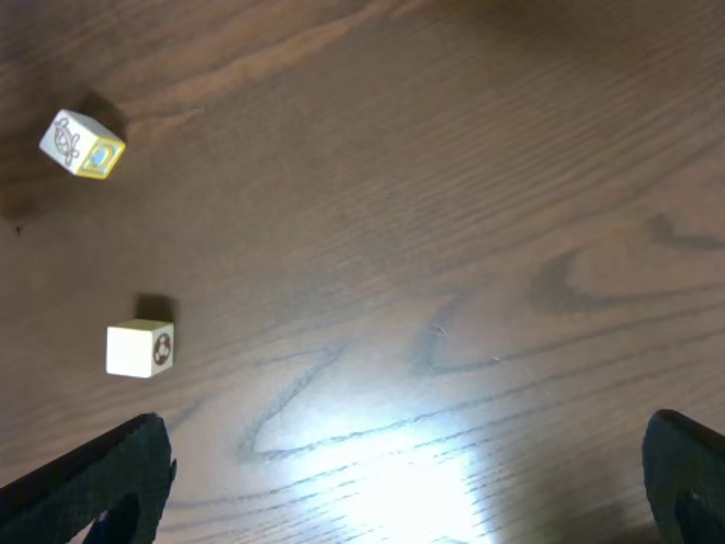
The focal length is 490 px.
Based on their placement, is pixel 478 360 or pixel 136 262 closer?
pixel 478 360

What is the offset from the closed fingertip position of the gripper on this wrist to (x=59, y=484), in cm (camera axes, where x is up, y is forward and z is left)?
(0.5, -2.5, 4.8)

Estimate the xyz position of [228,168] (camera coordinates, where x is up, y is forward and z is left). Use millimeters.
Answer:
(69, 335, 89)

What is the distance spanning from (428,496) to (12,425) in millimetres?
308

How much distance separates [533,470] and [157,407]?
0.863 ft

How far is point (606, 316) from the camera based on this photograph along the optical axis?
0.980 ft

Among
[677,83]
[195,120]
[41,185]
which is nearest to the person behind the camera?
[677,83]

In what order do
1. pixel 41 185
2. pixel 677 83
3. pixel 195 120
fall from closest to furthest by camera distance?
1. pixel 677 83
2. pixel 195 120
3. pixel 41 185

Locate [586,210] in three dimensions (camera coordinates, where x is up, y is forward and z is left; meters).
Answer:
(0.038, 0.296, -0.140)

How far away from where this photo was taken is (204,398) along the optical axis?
1.151 ft

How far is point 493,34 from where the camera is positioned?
0.30 m

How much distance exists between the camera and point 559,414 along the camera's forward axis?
12.15 inches

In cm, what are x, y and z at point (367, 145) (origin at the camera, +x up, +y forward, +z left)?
(8.1, 31.7, -0.4)

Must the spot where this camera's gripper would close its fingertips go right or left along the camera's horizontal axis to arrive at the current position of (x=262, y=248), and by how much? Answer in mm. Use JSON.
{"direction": "left", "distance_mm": 73}

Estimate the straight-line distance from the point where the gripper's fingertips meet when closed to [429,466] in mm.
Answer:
254

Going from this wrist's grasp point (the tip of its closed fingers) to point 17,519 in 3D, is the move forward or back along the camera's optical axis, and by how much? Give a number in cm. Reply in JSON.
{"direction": "back", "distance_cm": 3.2}

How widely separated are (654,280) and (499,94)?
0.15 meters

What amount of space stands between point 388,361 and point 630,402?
6.19 inches

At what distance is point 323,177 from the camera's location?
324 millimetres

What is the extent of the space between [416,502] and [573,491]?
0.10 m

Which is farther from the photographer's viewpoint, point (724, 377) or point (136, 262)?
point (136, 262)

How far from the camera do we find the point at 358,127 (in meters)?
0.32

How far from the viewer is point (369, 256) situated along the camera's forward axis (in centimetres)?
32.2

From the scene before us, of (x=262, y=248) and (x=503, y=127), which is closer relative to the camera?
(x=503, y=127)

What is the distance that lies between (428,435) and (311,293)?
0.12 m

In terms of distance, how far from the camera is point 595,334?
0.30 metres

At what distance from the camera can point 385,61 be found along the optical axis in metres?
0.31
